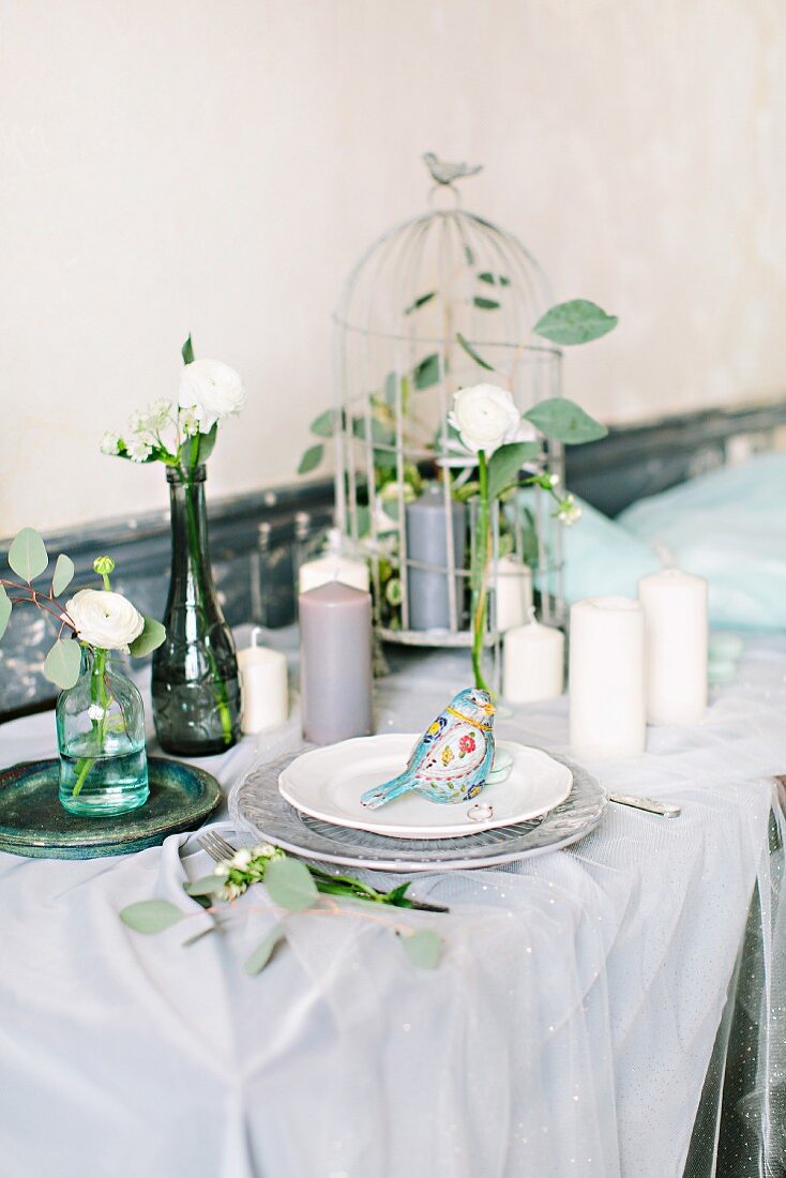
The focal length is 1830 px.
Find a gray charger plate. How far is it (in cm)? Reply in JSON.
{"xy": [409, 855], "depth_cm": 139.1}
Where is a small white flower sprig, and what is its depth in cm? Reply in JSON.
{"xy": [286, 899], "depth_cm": 129.5}
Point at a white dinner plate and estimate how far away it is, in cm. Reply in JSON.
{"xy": [414, 813], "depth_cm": 149.3}
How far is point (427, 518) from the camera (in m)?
1.902
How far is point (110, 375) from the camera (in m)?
1.950
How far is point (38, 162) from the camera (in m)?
1.830
